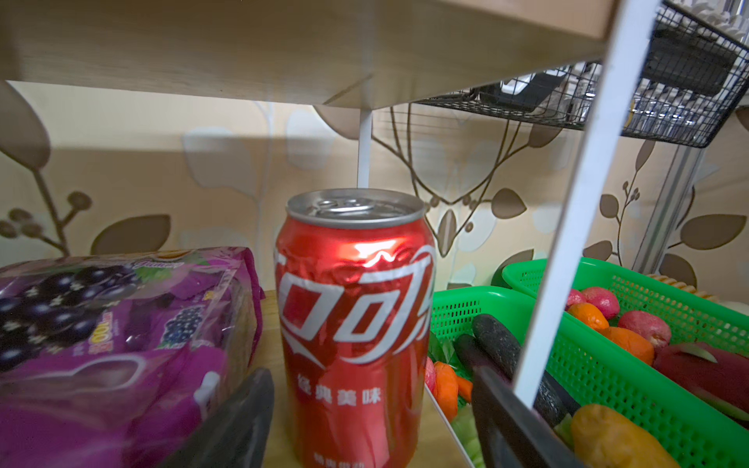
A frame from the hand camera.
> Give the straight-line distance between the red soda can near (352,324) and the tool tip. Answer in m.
approx. 0.026 m
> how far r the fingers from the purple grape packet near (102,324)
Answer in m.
approx. 0.117 m
